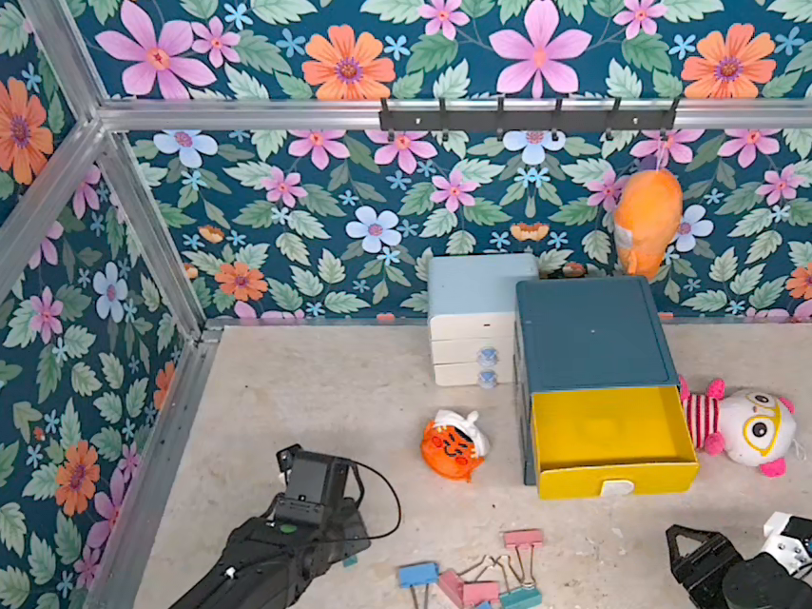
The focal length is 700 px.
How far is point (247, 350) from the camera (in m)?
1.204
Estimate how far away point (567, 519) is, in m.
0.991
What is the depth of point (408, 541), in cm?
98.0
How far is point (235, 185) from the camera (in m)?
1.053
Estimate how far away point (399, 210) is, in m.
1.094
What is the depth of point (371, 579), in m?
0.935
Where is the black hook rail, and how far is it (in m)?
(615, 117), 0.941 m
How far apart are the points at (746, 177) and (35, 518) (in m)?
1.081
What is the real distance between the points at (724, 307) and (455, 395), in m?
0.517
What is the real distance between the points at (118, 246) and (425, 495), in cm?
59.6
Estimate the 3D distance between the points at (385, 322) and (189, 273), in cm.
34.1
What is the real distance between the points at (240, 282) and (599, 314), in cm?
64.8
